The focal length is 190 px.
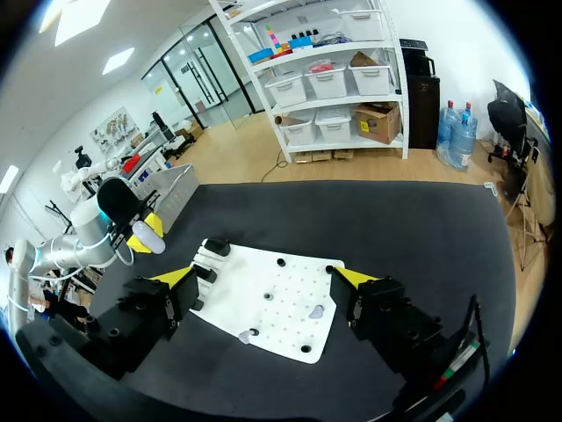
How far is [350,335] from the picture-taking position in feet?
0.597

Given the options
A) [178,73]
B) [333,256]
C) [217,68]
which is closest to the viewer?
[333,256]

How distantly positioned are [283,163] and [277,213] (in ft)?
5.174

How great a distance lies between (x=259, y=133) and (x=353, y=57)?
1.811 m

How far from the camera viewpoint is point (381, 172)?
1303 mm

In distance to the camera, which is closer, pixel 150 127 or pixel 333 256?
pixel 333 256

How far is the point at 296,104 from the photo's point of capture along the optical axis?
51.89 inches

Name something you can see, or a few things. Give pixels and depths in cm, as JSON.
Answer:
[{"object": "board", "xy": [281, 291], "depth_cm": 26.0}, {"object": "held case", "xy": [147, 236], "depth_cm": 19.8}]

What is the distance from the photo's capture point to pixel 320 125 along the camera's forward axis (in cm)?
140.7

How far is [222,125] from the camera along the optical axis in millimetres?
3743

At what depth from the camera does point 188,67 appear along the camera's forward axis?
2.900 m

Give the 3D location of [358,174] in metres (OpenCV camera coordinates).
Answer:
(0.724, -0.251, 1.391)

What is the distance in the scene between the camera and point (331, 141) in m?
1.506

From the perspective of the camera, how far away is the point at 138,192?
2.154 feet

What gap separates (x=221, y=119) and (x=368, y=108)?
350.5 cm

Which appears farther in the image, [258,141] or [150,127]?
[150,127]

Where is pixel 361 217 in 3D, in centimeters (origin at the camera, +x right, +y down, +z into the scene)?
(15.9, 2.2, 29.8)

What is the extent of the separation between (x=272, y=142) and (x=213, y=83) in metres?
1.753
